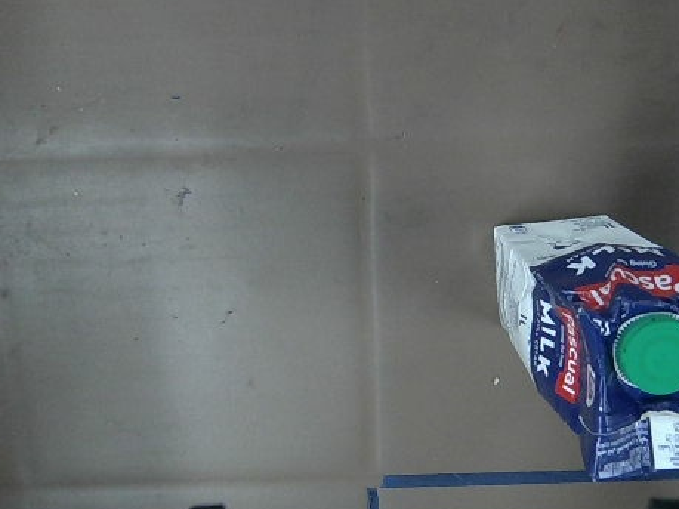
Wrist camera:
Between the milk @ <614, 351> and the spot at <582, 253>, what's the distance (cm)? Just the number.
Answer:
6.6
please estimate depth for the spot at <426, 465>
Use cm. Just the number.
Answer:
48.0
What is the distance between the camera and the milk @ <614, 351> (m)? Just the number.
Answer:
0.269
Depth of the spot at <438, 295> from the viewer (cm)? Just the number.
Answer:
45.4
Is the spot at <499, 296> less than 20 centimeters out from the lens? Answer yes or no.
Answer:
no
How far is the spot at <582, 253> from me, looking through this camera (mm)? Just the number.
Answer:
321
